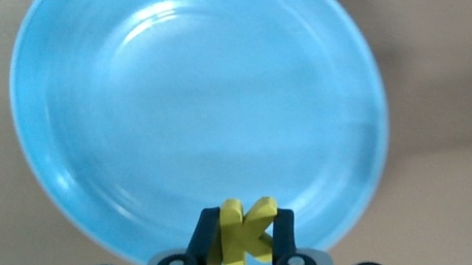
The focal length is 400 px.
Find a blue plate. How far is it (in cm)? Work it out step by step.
Pixel: (190, 75)
Edges: (11, 109), (379, 77)
Apparent size = √((379 - 11)² + (109 - 77)²) = 369 px
True size ≈ 19.2 cm
Distance = focal length × true size / apparent size = 400 × 19.2 / 369 = 20.8 cm
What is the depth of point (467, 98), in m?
0.209
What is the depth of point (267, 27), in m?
0.201
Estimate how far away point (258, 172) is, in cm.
23.0
